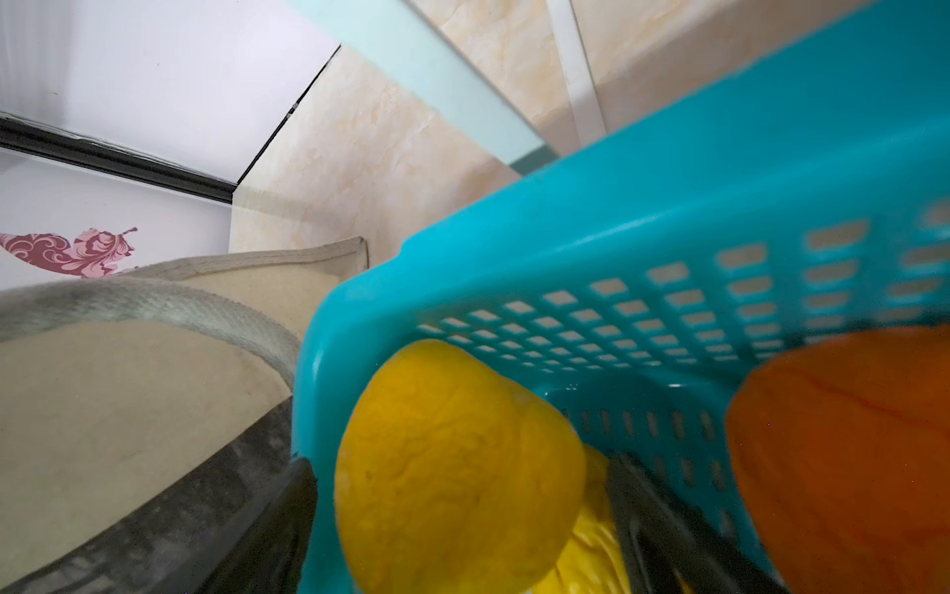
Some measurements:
Q1. Tell me the distance from the viewpoint to the yellow fruit at <457, 464>. Answer in inches. Leave out the unit.
A1. 2.9

Q2. The orange fruit at <848, 464> sits on which side of the fingers, left or right?
A2. right

Q3. In the gripper's own coordinates, how far up or down is the yellow fruit at <457, 464> from its approach axis? Answer in inches.
A3. up: 0.8

